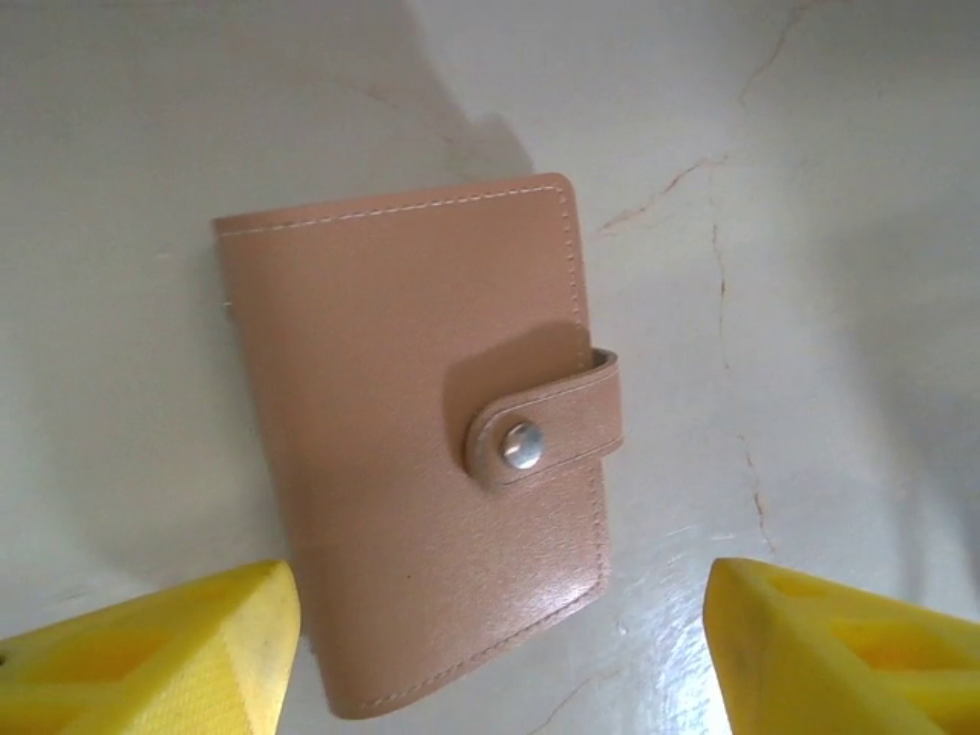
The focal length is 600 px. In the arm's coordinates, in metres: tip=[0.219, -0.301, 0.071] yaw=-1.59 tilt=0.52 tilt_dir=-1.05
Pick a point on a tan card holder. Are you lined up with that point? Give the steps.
Tan card holder: at (437, 397)
Where the gripper would land: (431, 513)
Error right in the picture ≈ 0.003 m
Error up in the picture ≈ 0.023 m
Picture right, in the arm's axes = (cos(yaw), sin(yaw)) = (cos(-1.59), sin(-1.59)) = (-0.019, -1.000)
Picture up, in the arm's axes = (-sin(yaw), cos(yaw)) = (1.000, -0.019)
Move = error right * picture right + error up * picture up = 0.003 * (-0.019, -1.000) + 0.023 * (1.000, -0.019) = (0.023, -0.003) m
New position = tip + move = (0.219, -0.301) + (0.023, -0.003) = (0.242, -0.304) m
Length of the move = sqrt(0.023^2 + (-0.003)^2) = 0.023 m
Lined up (within 0.02 m)? 0.023 >= 0.02, so no
